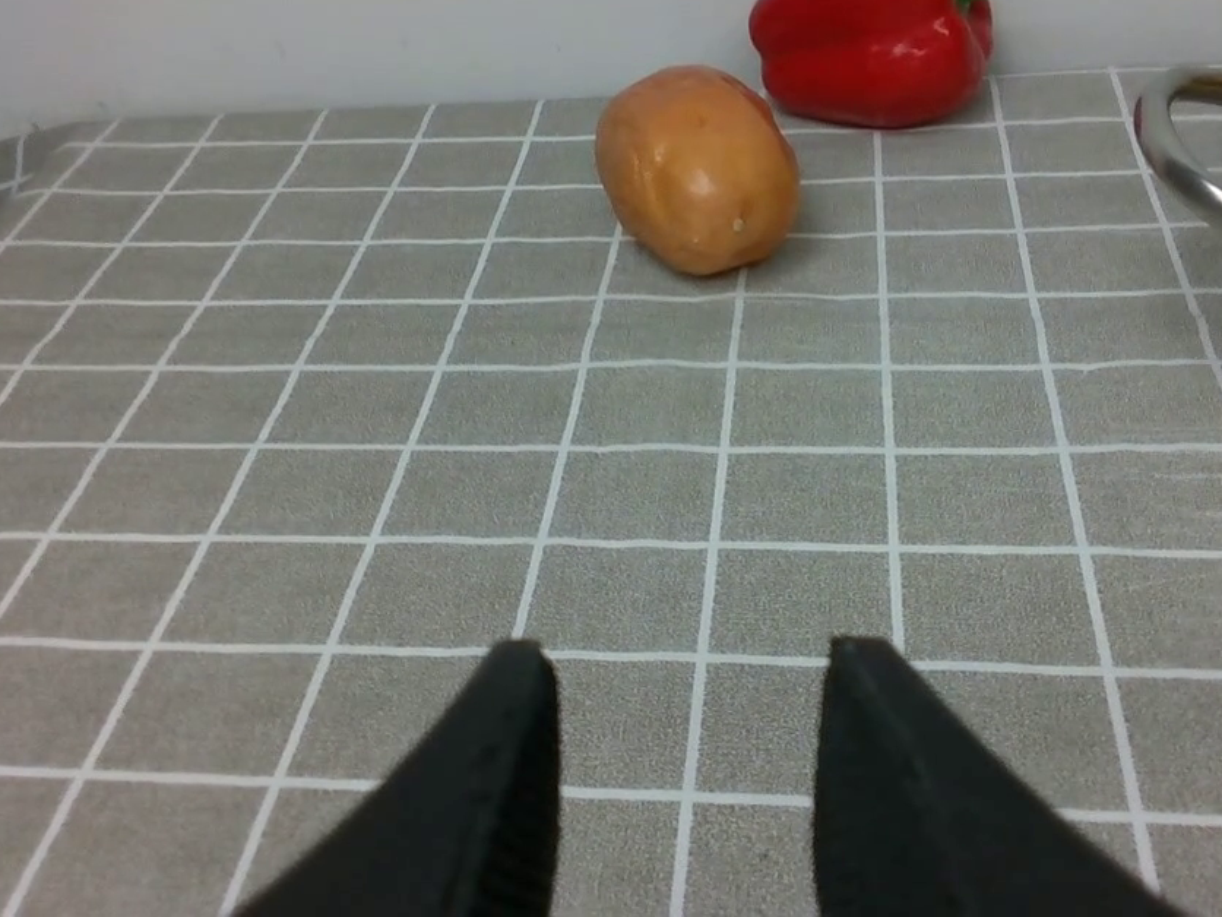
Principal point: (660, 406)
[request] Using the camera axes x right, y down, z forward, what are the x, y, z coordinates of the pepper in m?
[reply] (0.078, -0.142, 0.482)
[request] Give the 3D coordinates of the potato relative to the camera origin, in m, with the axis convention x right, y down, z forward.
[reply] (0.012, -0.074, 0.411)
